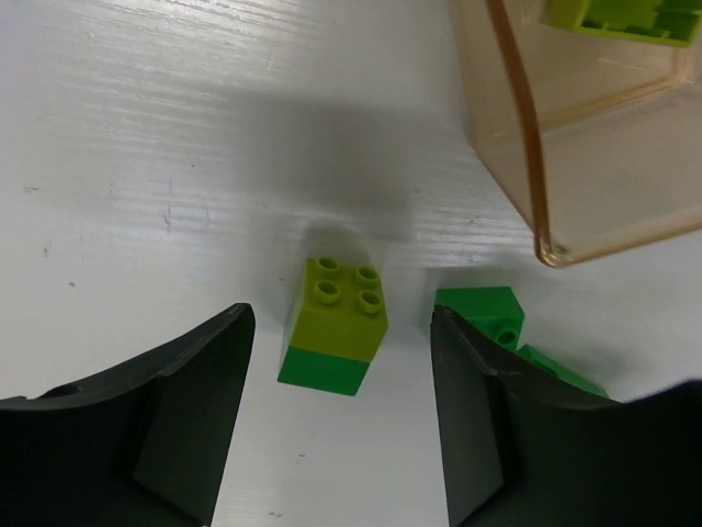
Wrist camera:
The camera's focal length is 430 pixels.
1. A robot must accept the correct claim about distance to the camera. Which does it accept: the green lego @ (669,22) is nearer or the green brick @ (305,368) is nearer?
The green lego is nearer
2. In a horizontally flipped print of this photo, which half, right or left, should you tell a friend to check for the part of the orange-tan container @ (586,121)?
Left
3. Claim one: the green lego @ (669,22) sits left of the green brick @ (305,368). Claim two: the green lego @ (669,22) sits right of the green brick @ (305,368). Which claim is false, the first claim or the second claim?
The first claim
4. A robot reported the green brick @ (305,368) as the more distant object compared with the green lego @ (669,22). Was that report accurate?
Yes
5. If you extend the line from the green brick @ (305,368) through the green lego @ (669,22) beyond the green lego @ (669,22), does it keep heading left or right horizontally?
Right
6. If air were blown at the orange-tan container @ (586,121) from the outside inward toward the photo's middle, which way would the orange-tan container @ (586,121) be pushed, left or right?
Left
